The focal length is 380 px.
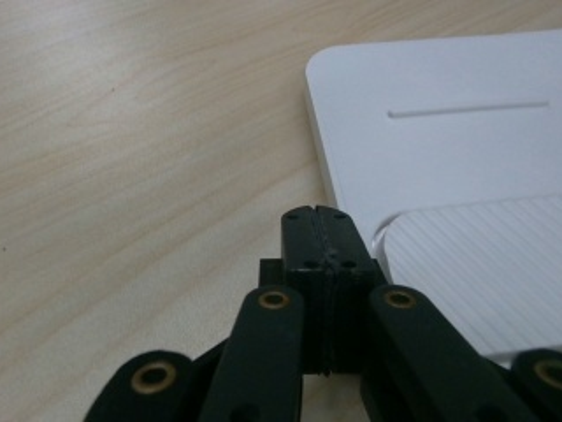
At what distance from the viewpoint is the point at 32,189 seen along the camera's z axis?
127mm

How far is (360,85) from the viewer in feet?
0.436

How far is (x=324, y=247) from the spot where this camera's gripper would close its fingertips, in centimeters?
3.1

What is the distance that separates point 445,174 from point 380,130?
0.025m

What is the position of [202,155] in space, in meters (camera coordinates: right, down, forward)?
(-0.027, -0.020, 0.134)

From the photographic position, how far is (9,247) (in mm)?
116

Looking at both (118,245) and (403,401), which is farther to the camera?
(118,245)

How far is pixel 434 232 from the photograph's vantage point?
0.099m

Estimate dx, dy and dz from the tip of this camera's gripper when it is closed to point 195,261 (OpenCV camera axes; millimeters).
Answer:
(-36, 9, 2)

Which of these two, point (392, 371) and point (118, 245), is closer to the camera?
point (392, 371)

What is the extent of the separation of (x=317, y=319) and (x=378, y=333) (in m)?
0.014

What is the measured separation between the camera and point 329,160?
0.384 feet

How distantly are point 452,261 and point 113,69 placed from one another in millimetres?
146

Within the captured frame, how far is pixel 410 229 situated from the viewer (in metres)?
0.099

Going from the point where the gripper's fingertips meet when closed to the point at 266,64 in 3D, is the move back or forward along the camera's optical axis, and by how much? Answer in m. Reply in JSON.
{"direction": "forward", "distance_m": 0.046}

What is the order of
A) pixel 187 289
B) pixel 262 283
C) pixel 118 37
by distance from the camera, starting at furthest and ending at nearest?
pixel 118 37, pixel 187 289, pixel 262 283

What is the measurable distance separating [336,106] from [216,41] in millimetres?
71

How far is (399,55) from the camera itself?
13.9 cm

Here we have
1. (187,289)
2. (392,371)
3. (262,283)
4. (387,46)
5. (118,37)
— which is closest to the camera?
(392,371)

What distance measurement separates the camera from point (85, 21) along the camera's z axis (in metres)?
0.171

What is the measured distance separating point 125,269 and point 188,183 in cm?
3.4

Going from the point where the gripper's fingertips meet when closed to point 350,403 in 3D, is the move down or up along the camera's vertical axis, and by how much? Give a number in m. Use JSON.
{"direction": "down", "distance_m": 0.039}

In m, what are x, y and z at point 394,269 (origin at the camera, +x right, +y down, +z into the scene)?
(0.027, 0.014, 0.090)

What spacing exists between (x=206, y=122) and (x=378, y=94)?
0.206 feet

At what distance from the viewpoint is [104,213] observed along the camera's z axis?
0.122m

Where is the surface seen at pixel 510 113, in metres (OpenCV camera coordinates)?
(0.077, -0.033, 0.126)

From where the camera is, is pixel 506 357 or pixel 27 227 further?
pixel 27 227
